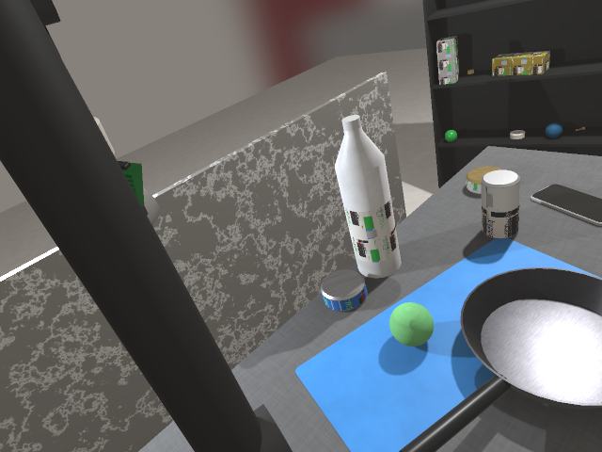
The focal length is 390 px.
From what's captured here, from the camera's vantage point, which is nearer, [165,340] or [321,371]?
[165,340]

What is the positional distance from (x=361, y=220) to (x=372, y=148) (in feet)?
0.43

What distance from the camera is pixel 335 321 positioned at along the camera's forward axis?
2.318 ft

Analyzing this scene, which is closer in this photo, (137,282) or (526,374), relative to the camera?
(137,282)

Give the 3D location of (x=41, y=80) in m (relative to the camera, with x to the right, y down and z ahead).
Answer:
(-0.153, -0.086, 0.232)

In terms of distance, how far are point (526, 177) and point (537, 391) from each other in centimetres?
58.6

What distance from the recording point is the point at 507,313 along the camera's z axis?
0.62 m

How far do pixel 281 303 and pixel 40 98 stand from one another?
1.01 meters

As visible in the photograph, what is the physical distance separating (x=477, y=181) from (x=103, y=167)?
2.780ft

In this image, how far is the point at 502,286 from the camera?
0.64 metres

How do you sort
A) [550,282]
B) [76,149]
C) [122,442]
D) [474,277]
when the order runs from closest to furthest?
[76,149]
[550,282]
[474,277]
[122,442]

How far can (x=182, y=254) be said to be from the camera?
3.041 feet

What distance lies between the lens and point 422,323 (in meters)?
0.58

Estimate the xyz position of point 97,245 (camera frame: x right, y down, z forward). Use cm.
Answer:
(-13.6, 1.3, 26.2)

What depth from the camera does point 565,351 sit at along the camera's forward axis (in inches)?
21.37

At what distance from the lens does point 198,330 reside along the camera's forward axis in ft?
1.05

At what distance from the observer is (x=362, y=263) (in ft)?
2.53
